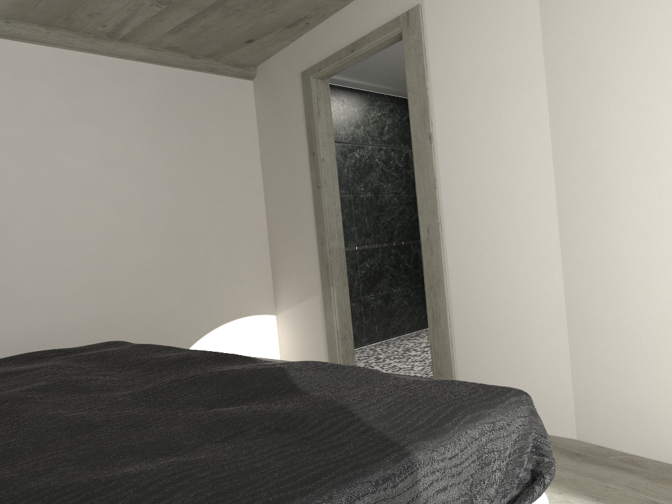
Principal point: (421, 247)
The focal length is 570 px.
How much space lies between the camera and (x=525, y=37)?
300cm

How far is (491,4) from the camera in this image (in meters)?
3.12

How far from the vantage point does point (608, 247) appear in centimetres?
275

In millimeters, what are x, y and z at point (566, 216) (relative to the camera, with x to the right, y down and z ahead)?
(736, -160, 2918)

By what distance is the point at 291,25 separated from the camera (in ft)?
14.1

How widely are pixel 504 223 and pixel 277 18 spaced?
2.34 metres

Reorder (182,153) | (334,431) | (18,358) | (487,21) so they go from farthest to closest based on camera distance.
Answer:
(182,153) > (487,21) > (18,358) > (334,431)

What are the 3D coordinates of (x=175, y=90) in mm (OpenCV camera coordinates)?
(-2021, -1292, 4705)

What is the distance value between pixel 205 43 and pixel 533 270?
3.21 metres

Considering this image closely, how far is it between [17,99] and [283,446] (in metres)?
4.00

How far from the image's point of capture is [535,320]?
10.1ft

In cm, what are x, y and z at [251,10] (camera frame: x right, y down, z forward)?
(-118, -164, 397)

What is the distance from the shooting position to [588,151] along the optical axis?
2.79 m

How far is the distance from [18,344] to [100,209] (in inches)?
41.9

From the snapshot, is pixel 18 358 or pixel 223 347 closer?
pixel 18 358

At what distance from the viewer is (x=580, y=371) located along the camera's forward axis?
293 cm

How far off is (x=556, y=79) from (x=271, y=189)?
3.08 metres

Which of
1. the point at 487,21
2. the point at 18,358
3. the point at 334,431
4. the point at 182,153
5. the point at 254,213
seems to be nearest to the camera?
the point at 334,431

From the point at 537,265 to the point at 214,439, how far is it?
2231 millimetres

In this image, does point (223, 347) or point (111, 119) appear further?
point (223, 347)

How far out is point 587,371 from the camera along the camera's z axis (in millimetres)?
2904

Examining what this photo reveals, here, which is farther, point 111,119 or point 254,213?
point 254,213

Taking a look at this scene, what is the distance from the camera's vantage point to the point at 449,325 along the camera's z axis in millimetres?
3466
